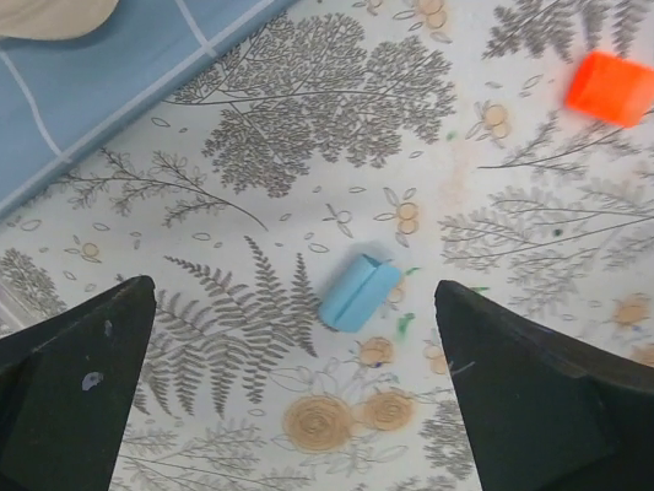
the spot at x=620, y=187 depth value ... 0.245 m
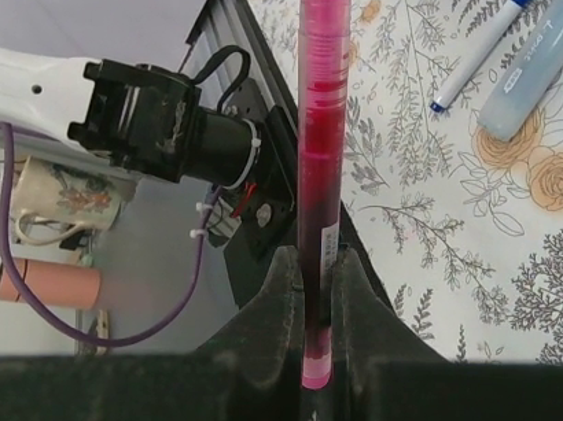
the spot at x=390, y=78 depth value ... 0.355 m
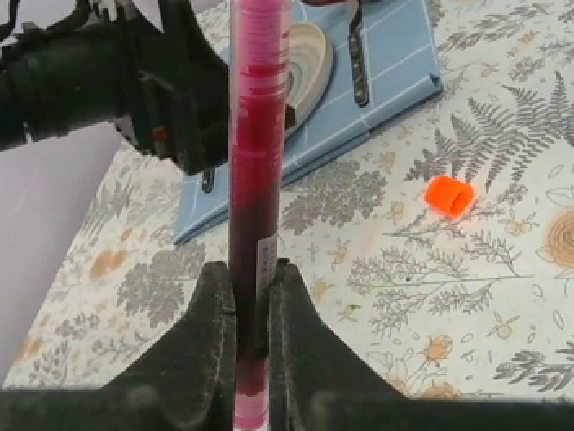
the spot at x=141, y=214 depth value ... 0.836 m
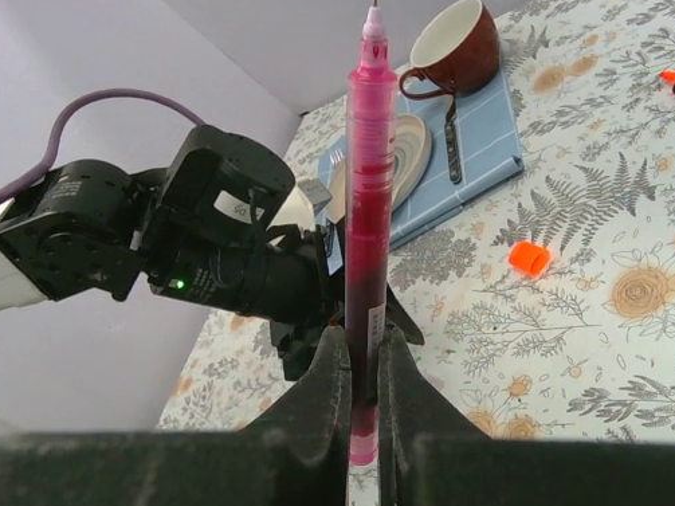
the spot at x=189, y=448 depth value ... 0.035 m
